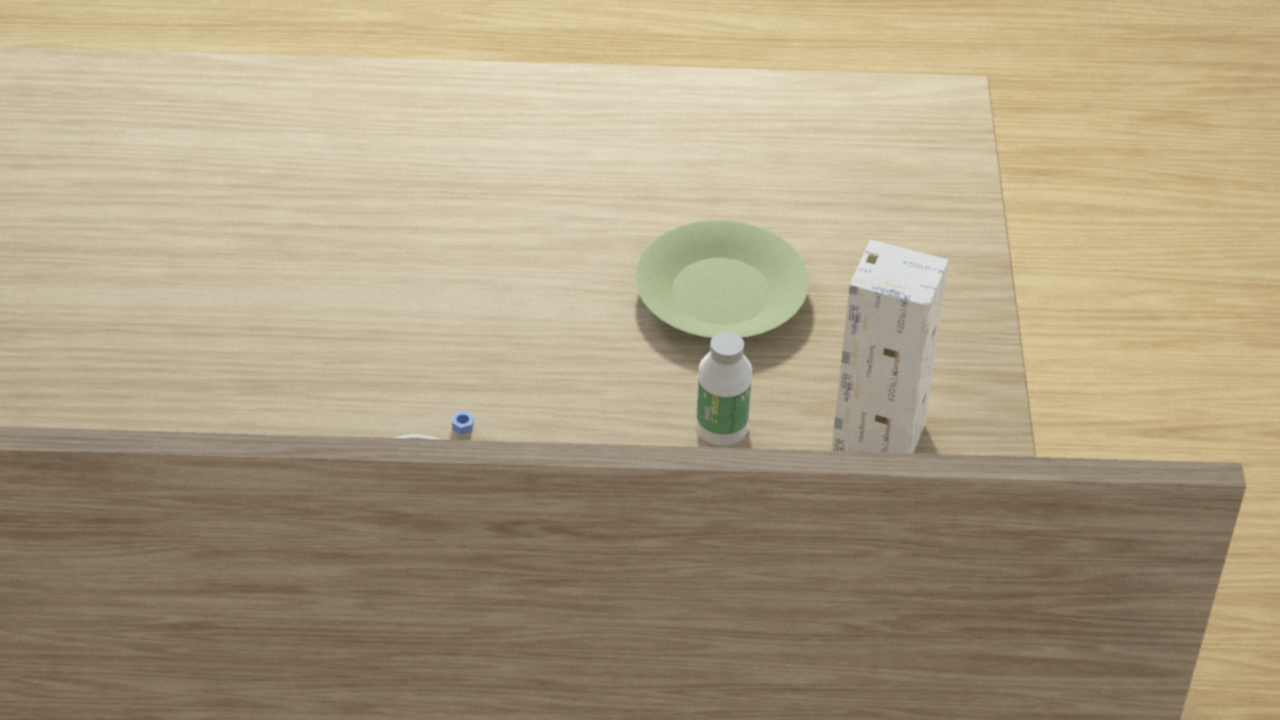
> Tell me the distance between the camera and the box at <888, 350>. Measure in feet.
7.4 feet
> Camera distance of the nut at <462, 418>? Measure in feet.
7.8 feet
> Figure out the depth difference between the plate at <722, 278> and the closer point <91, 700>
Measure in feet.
2.4 feet
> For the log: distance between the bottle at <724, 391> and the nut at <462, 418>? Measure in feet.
0.8 feet
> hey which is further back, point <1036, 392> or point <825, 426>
Point <1036, 392>
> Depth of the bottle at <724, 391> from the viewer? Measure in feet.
7.6 feet
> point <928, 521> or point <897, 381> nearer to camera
Point <928, 521>
